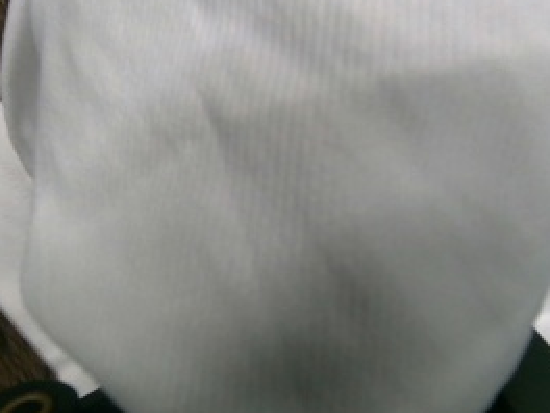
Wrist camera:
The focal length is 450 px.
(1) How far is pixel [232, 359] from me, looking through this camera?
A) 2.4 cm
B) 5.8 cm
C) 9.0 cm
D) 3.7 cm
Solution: B
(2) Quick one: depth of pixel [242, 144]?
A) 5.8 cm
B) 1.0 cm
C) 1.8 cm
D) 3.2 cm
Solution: A
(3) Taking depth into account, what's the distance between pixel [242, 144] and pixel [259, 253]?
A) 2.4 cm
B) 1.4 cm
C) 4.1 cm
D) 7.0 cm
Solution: B
